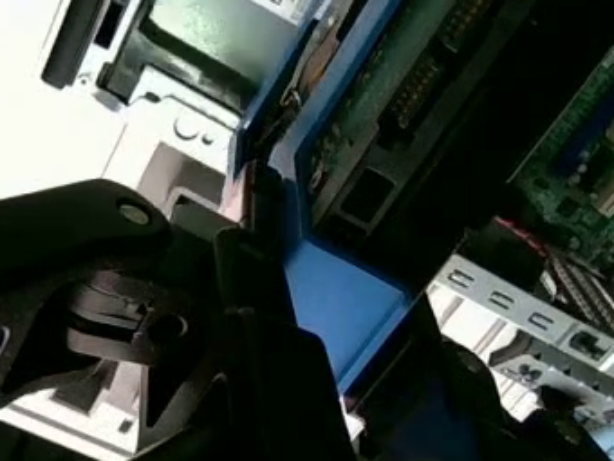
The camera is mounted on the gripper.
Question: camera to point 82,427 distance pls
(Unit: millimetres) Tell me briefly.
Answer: Looks like 556 mm.

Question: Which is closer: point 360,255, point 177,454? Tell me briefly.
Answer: Closer: point 177,454

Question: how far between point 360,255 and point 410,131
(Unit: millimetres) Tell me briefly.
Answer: My estimate is 24 mm.

